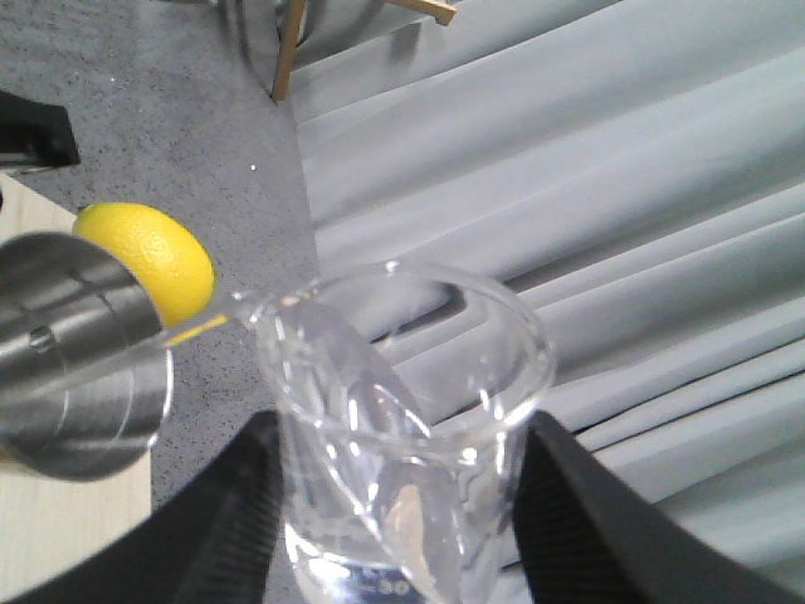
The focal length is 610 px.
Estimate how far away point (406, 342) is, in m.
0.14
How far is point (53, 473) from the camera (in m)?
0.10
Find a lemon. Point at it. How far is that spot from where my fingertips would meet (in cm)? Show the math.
Where the fingertips would meet: pixel (411, 455), depth ≈ 11.7 cm
Lemon: pixel (171, 264), depth ≈ 34.1 cm
Forward = object depth − fingertip depth = 34.1 − 11.7 = 22.4 cm
Right of the fingertips ≈ -13.1 cm
Down from the fingertips ≈ -4.5 cm
Total distance = √(forward² + right² + down²) = √(22.4² + (-13.1)² + (-4.5)²) = 26.3 cm
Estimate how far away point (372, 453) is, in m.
0.08
